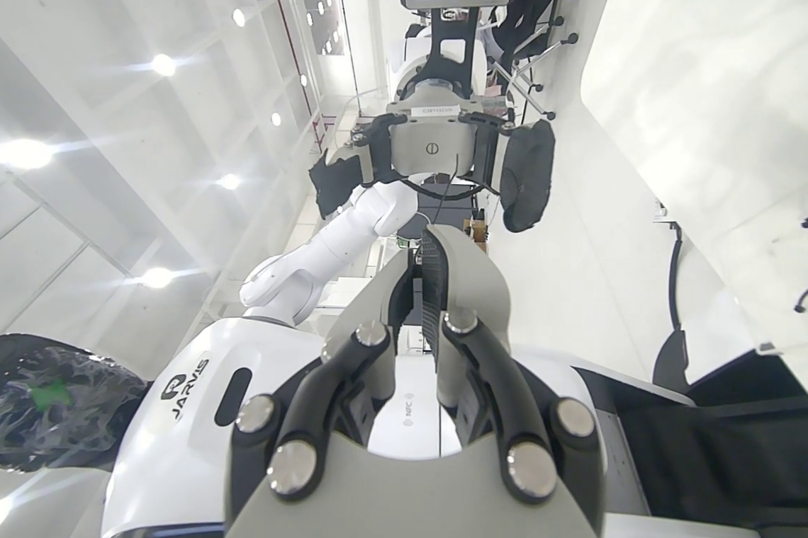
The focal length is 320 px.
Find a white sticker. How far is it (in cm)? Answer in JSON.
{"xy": [441, 111], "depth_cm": 22.1}
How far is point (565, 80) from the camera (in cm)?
227.4
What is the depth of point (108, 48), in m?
3.33
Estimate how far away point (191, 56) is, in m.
4.07
